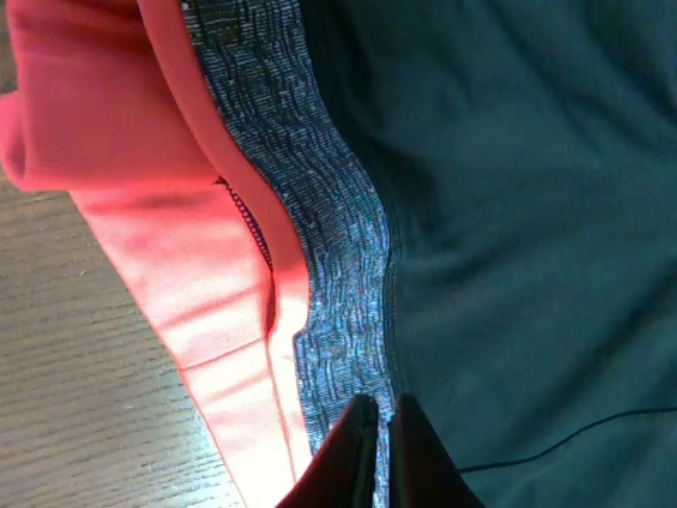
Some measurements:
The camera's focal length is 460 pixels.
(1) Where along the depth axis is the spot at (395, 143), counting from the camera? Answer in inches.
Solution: Approximately 6.7 inches.
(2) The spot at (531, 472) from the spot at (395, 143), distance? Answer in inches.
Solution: Approximately 6.5 inches.
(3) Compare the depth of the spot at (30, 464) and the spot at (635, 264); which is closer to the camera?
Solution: The spot at (30, 464).
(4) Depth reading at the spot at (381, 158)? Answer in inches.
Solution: Approximately 6.7 inches.
